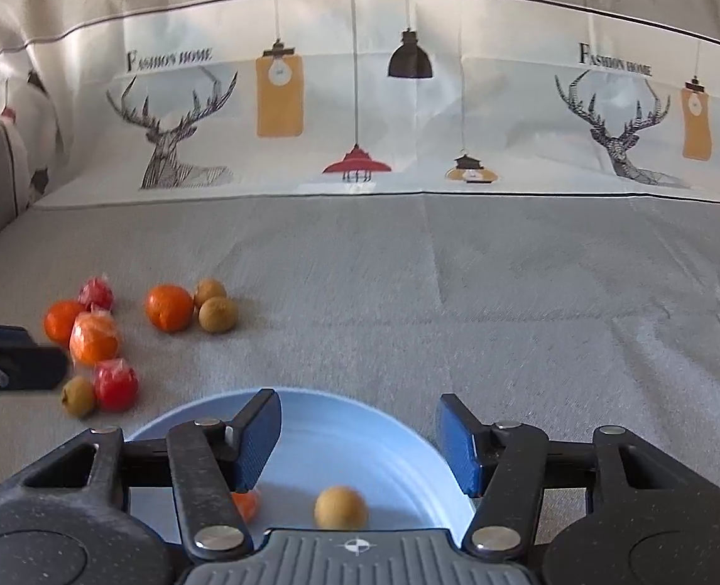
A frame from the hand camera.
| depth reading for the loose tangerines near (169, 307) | 33.4 cm |
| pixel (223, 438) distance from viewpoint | 9.4 cm |
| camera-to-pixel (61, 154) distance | 56.7 cm |
